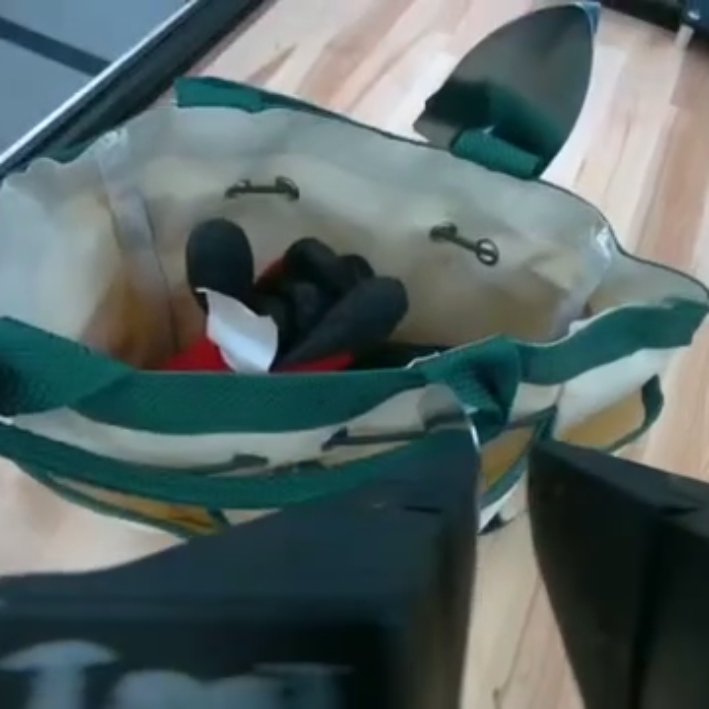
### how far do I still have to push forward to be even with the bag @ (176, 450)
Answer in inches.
About 1.7 inches.

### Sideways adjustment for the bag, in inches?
Left 3.0 inches.

